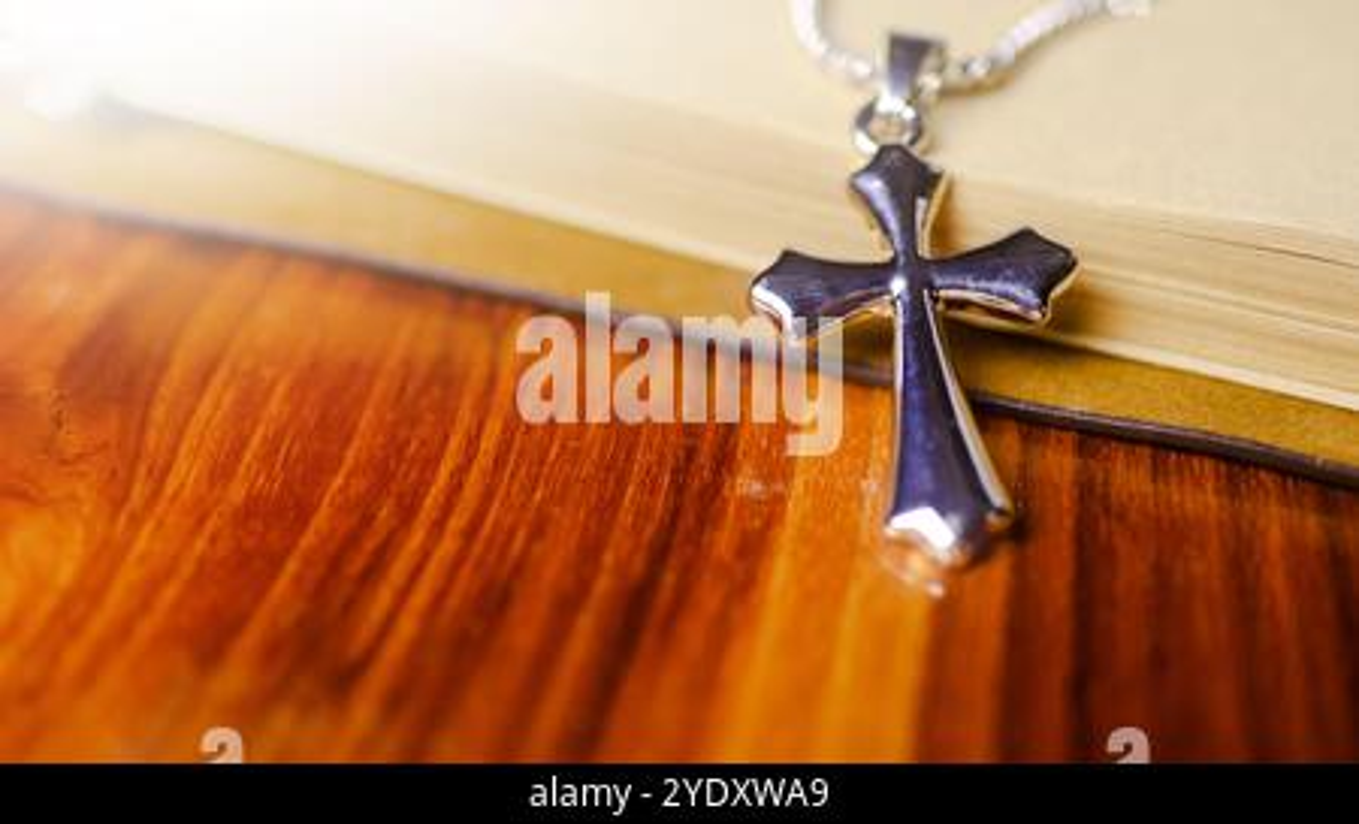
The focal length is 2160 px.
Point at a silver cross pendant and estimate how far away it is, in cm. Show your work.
Position in the image: (916, 309)
Edges: (892, 43), (958, 562)
Size in the image = √((958 - 892)² + (562 - 43)²) = 523 px
Real size ≈ 4.5 cm
Distance = focal length × real size / size in the image = 2160 × 4.5 / 523 = 18.6 cm
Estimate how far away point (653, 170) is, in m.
0.201
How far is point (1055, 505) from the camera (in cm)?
17.9
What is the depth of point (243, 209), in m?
0.209
